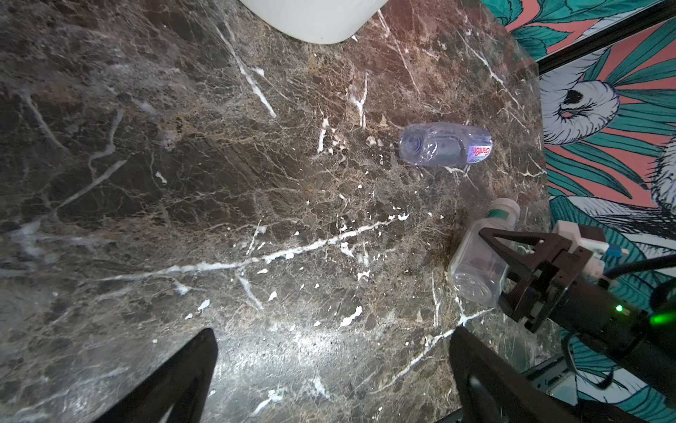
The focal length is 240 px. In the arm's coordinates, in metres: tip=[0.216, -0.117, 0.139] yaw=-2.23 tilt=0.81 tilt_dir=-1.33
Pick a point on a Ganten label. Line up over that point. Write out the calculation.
Ganten label: at (480, 152)
Where the gripper would land: (244, 288)
Error right in the picture ≈ 0.305 m
Error up in the picture ≈ 0.152 m
Picture right, in the arm's axes = (cos(yaw), sin(yaw)) = (cos(-2.23), sin(-2.23)) = (-0.612, -0.790)
Picture up, in the arm's axes = (-sin(yaw), cos(yaw)) = (0.790, -0.612)
Move = error right × picture right + error up × picture up = 0.305 × (-0.612, -0.790) + 0.152 × (0.790, -0.612) = (-0.067, -0.334) m
Goal = tip + move = (0.216, -0.117) + (-0.067, -0.334) = (0.149, -0.451) m
Length of the move = √((-0.067)² + (-0.334)²) = 0.341 m
Lined up before the move (within 0.02 m)? 0.341 ≥ 0.02, so no
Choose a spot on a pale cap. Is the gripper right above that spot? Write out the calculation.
Pale cap: at (511, 207)
Where the gripper would land: (244, 288)
Error right in the picture ≈ 0.379 m
Error up in the picture ≈ 0.082 m
Picture right, in the arm's axes = (cos(yaw), sin(yaw)) = (cos(-2.23), sin(-2.23)) = (-0.612, -0.790)
Picture up, in the arm's axes = (-sin(yaw), cos(yaw)) = (0.790, -0.612)
Move = error right × picture right + error up × picture up = 0.379 × (-0.612, -0.790) + 0.082 × (0.790, -0.612) = (-0.167, -0.350) m
Goal = tip + move = (0.216, -0.117) + (-0.167, -0.350) = (0.049, -0.467) m
Length of the move = √((-0.167)² + (-0.350)²) = 0.388 m
Lined up (within 0.02 m)? 0.388 ≥ 0.02, so no
